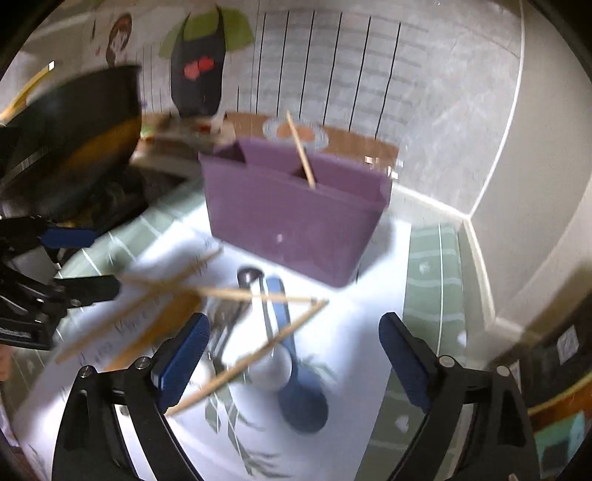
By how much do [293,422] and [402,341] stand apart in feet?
0.38

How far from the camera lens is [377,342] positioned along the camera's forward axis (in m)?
0.19

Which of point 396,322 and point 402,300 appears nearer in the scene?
point 396,322

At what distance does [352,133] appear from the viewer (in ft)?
0.97

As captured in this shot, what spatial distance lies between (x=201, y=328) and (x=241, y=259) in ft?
0.51

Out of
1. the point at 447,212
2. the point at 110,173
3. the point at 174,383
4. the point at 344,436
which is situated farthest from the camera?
the point at 447,212

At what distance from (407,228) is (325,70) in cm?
27.1

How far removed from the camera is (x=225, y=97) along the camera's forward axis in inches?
13.04

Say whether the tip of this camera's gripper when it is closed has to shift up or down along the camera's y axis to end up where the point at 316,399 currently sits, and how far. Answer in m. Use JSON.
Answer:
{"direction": "down", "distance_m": 0.081}

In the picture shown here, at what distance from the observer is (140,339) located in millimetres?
161

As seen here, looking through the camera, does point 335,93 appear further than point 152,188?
No

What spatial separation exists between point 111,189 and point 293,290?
381mm

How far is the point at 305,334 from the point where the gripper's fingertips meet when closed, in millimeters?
76

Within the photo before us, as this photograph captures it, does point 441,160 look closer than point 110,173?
No

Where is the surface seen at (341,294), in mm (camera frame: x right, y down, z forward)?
(48, 45, 230)

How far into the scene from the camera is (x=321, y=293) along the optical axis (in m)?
0.23

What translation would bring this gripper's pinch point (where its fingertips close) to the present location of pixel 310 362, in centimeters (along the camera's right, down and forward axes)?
(1.2, 5.7, 4.6)

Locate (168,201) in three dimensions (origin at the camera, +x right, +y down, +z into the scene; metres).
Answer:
(-0.191, -0.075, 0.301)

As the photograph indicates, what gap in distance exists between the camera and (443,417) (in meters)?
0.04

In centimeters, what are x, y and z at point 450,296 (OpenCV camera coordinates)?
(17.8, 5.2, 21.2)

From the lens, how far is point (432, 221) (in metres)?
0.31

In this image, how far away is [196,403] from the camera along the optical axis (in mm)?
135

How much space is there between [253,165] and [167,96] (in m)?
0.35

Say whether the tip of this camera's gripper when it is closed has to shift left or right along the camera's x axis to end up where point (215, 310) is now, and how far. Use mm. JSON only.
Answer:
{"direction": "left", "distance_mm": 76}

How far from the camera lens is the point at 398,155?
0.941 ft

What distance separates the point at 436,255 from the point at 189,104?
524 millimetres

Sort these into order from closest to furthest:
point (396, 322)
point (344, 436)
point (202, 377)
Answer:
1. point (396, 322)
2. point (344, 436)
3. point (202, 377)
